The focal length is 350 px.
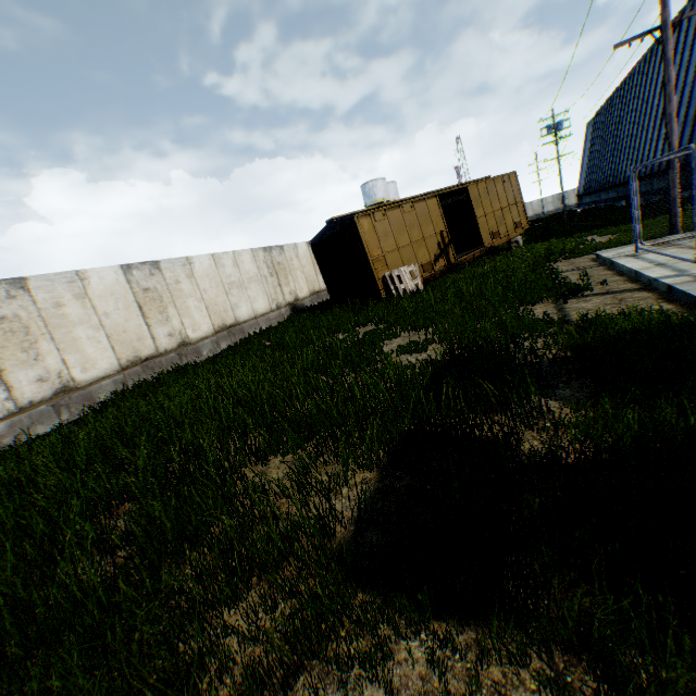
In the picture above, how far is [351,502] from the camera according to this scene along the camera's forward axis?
314cm

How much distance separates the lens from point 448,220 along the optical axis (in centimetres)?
2105

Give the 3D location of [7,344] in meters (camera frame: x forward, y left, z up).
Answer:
(7.89, 7.73, 0.09)

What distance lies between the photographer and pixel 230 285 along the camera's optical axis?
14180 millimetres

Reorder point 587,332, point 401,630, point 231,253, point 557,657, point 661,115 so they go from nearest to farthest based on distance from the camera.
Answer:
point 557,657, point 401,630, point 587,332, point 231,253, point 661,115

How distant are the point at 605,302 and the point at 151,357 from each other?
11862 mm

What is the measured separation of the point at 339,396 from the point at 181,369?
8115 millimetres

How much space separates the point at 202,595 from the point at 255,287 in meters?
14.1

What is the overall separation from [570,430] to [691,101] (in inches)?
1144

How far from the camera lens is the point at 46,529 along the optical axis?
11.9ft

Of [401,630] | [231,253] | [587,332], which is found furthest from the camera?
[231,253]

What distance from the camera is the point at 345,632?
2055 millimetres

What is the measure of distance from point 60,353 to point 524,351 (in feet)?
34.4

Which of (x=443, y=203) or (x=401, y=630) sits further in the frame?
(x=443, y=203)

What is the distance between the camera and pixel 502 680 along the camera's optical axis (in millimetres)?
1643

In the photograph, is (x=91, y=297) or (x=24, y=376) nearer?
(x=24, y=376)

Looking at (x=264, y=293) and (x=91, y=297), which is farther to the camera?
(x=264, y=293)

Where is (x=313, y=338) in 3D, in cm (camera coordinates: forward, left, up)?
(980, 96, 26)

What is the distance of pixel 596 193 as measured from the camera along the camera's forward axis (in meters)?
41.3

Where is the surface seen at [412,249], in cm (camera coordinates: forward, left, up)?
(1443, -268, 408)

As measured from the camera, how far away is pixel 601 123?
41.3 meters

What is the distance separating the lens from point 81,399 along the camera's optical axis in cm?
898

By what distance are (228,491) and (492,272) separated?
11.5 meters
